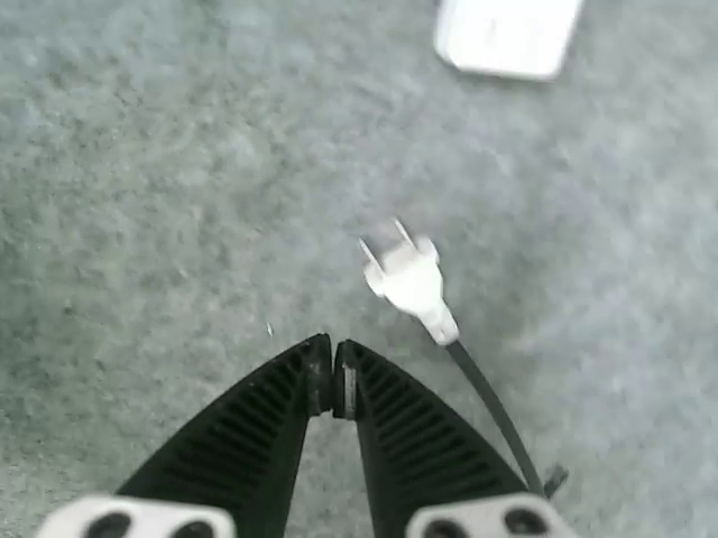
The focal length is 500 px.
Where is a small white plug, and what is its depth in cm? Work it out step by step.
Location: (402, 274)
Opposite edges: (377, 294), (441, 276)
Apparent size = sqrt((441 - 377)**2 + (294 - 276)**2) = 66 px
Actual size ~ 2.3 cm
Distance from the camera = focal length * actual size / apparent size = 500 * 2.3 / 66 = 17.4 cm
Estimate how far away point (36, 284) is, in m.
0.158
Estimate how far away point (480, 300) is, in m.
0.183
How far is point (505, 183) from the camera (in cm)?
16.5
